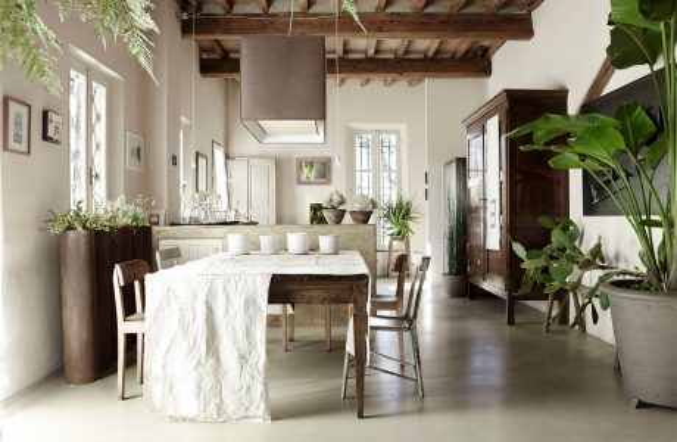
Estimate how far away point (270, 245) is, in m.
4.449
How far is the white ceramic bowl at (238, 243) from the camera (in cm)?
432.8
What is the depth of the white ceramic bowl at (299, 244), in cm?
446.9
